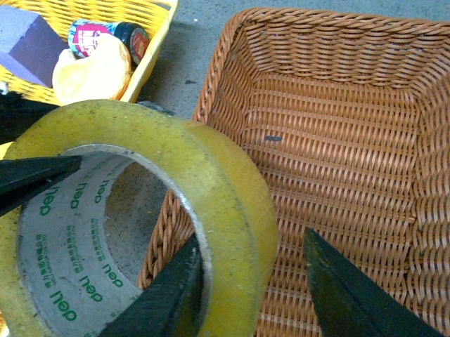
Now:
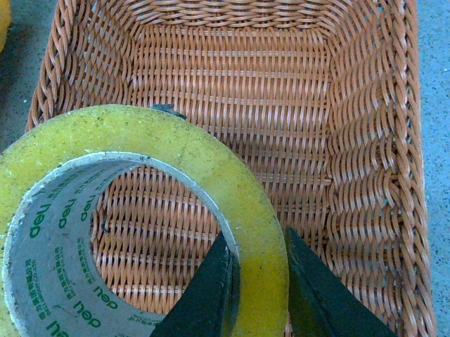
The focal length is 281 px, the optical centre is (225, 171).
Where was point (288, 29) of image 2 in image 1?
[383, 87]
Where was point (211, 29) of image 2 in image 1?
[316, 80]
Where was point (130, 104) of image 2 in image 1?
[245, 133]
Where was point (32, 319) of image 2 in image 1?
moved
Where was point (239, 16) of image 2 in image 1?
[342, 73]
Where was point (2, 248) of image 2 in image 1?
moved
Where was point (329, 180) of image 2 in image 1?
[413, 218]
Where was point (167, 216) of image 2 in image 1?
hidden
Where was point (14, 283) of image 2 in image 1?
moved
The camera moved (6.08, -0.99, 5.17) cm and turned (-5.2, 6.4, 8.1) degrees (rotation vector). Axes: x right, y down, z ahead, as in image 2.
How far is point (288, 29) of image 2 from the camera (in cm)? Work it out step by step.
Match in image 1: (383, 87)
Lens distortion: small
Without the rotation = (383, 87) rotated by (5.2, -6.4, -8.1) degrees = (334, 45)
Disparity in x = 334 - 288 = 46 px
Pixels from centre = 334 - 225 = 109 px
Depth = (focal length * move right - pixels from centre * move ahead) / disparity = (281 * 6.08 - 109 * 5.17) / 46 = (1708.48 - 563.53) / 46 = 1144.95 / 46 = 24.9 cm
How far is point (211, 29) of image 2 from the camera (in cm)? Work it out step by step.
Match in image 1: (316, 80)
Lens distortion: small
Without the rotation = (316, 80) rotated by (5.2, -6.4, -8.1) degrees = (270, 44)
Disparity in x = 270 - 211 = 59 px
Pixels from centre = 270 - 225 = 45 px
Depth = (focal length * move right - pixels from centre * move ahead) / disparity = (281 * 6.08 - 45 * 5.17) / 59 = (1708.48 - 232.65) / 59 = 1475.83 / 59 = 25.0 cm
